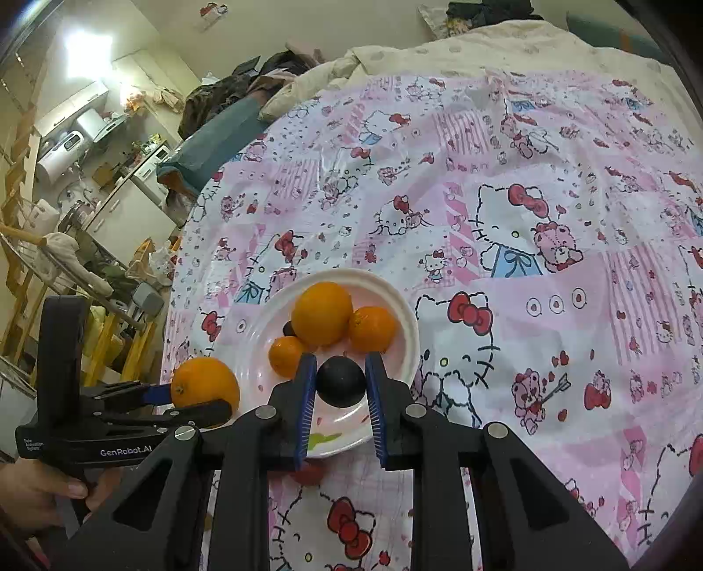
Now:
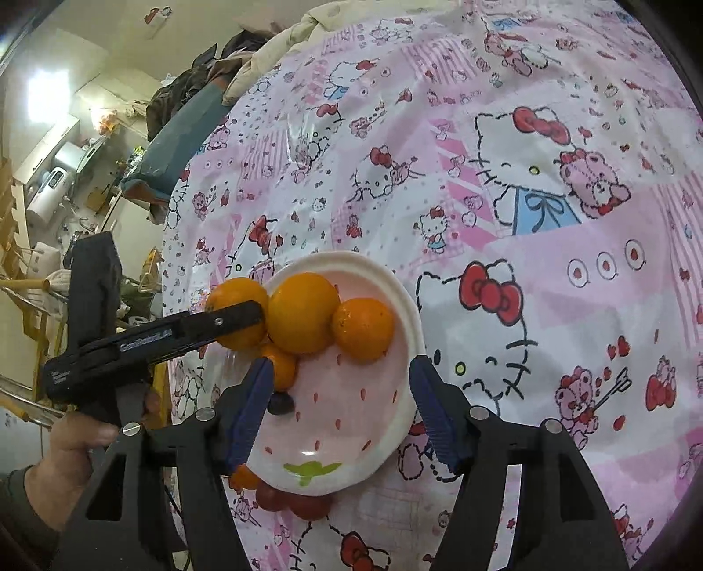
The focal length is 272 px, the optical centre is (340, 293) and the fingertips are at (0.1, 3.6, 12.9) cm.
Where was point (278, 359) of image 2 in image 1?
[297, 348]
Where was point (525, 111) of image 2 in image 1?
[519, 188]
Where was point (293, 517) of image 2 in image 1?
[283, 488]
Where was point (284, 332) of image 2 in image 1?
[304, 327]
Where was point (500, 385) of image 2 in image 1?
[472, 377]
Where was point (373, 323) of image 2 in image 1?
[380, 326]
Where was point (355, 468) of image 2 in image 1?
[351, 438]
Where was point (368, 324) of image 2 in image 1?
[376, 327]
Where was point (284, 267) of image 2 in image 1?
[306, 275]
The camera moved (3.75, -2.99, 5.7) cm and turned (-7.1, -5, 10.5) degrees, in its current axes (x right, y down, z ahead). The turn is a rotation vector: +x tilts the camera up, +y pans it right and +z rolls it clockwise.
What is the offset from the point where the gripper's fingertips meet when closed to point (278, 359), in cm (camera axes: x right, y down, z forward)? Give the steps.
Match in image 1: (297, 348)
Lens distortion: small
Without the rotation = (297, 348) rotated by (7.1, 5, -10.5) degrees = (329, 318)
Disparity in x = 329 − 278 = 51 px
Pixels from centre = 329 − 340 = -11 px
Depth = (focal length × move right − pixels from centre × move ahead) ÷ disparity = (272 × 3.75 − (-11) × 5.7) ÷ 51 = (1020 − (-62.7)) ÷ 51 = 1082.7 ÷ 51 = 21.2 cm
Right of the camera ≈ -5.1 cm
Down from the camera ≈ 5.4 cm
From the fingertips = (right, down, depth) − fingertips = (-5.1, 5.4, 21.2) − (0.1, 3.6, 12.9) = (-5.2, 1.8, 8.3) cm
If I closed now, would that point be between the fingertips? no
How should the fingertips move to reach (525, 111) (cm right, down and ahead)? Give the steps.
Match in image 1: (519, 188)
Lens distortion: too large to triangulate
Depth by eye ≈ 15.4 cm
Right of the camera ≈ 16.1 cm
Down from the camera ≈ -15.8 cm
From the fingertips = (right, down, depth) − fingertips = (16.1, -15.8, 15.4) − (0.1, 3.6, 12.9) = (16.0, -19.4, 2.5) cm
If I closed now, would that point be between the fingertips? no
